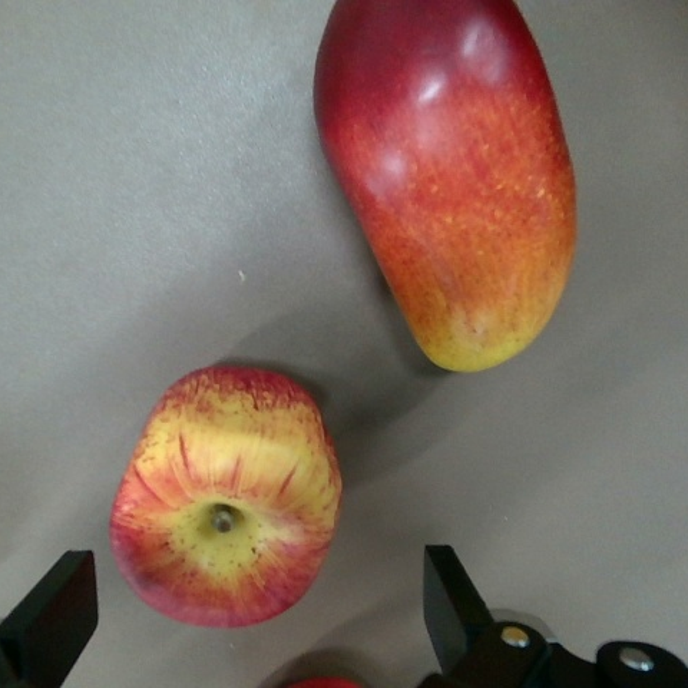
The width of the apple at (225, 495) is 2 inches.
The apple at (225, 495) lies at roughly 6 inches from the camera.
